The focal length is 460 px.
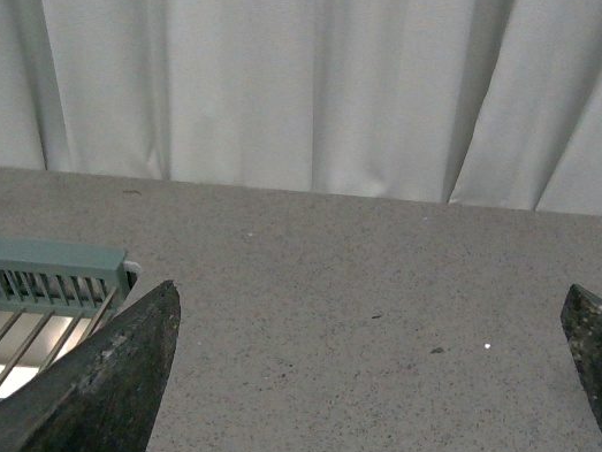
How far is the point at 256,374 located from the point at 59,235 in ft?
1.083

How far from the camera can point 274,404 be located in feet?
1.268

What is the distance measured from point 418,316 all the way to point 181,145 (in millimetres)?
401

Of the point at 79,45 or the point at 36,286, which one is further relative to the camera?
the point at 79,45

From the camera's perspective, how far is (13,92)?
24.86 inches

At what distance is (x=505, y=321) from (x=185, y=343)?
32.2 cm

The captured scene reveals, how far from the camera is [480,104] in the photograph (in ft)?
1.879

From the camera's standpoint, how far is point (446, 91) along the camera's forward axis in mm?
551

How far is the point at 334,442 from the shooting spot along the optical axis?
1.183 feet

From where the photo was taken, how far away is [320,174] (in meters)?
0.660

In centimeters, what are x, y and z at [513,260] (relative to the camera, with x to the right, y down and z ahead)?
(26.1, 4.2, 55.0)

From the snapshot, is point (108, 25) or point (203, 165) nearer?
point (108, 25)

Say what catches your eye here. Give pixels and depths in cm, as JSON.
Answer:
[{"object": "green rack", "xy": [39, 277], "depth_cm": 51.4}]

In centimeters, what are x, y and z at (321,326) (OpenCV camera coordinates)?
(2.1, 9.9, 45.8)

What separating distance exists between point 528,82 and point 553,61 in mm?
36

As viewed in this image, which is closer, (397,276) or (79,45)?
(397,276)

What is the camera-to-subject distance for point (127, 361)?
7.9 centimetres

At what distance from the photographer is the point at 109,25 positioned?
566 millimetres
